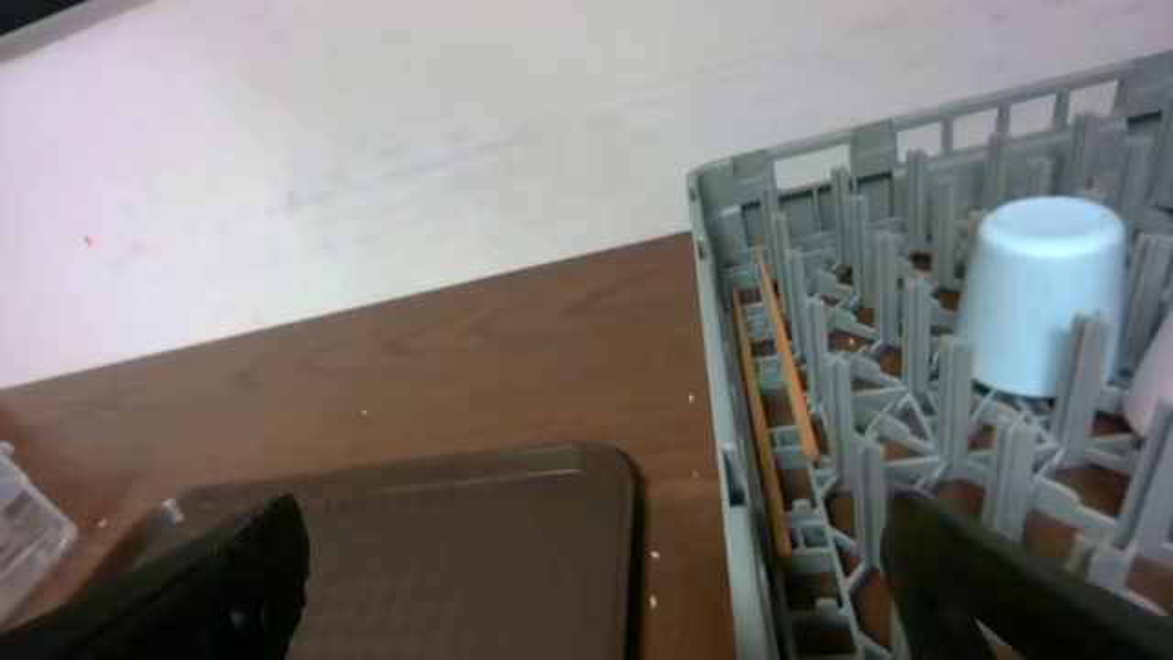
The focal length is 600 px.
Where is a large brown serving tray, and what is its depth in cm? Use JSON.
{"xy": [470, 547], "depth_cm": 36.9}
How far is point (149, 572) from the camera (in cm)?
6.7
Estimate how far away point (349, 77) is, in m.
0.560
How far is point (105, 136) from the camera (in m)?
0.618
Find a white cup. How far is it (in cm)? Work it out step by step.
Pixel: (1045, 272)
Endpoints: (1035, 397), (1046, 199)
Apparent span = √((1046 - 1035)² + (397 - 199)²) = 198 px
Physical span ≈ 10.0 cm
Distance = focal length · physical span / apparent span = 600 · 10.0 / 198 = 30.3 cm
